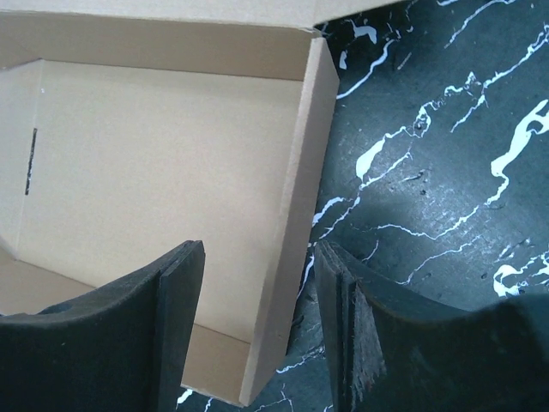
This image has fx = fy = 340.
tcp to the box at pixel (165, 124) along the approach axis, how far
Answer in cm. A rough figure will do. about 13 cm
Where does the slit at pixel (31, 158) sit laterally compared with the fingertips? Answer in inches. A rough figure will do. left by 8 in
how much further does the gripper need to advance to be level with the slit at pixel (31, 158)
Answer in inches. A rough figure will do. about 6 in
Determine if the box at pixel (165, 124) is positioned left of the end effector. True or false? true
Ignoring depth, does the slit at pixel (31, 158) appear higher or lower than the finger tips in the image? higher
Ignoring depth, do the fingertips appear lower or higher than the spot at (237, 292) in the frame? higher
